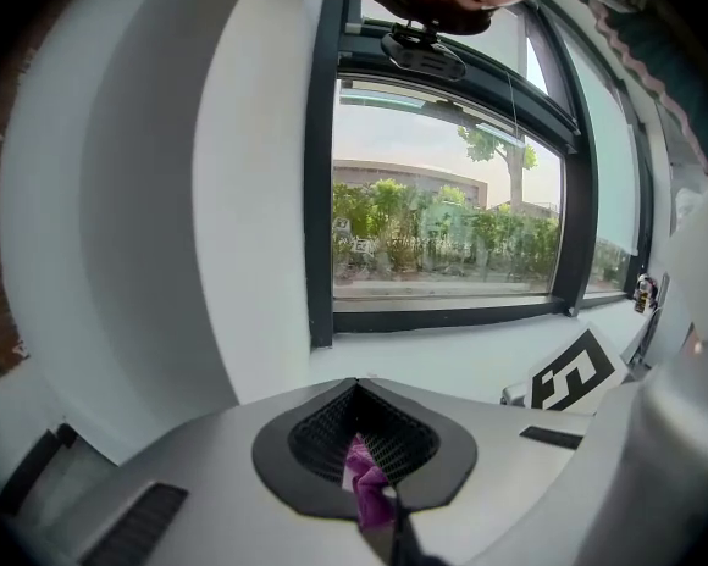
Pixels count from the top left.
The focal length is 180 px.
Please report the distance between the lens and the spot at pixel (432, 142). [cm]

I'd say 38.4 cm.

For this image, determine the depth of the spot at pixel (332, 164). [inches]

Looks like 10.5 in.

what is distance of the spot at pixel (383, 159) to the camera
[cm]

I'd say 38.9 cm.

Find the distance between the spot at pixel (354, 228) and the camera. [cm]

It's roughly 43.0 cm from the lens.

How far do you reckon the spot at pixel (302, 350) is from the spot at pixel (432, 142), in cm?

Best guess: 55.1 cm.

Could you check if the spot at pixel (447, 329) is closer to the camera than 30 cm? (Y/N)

N

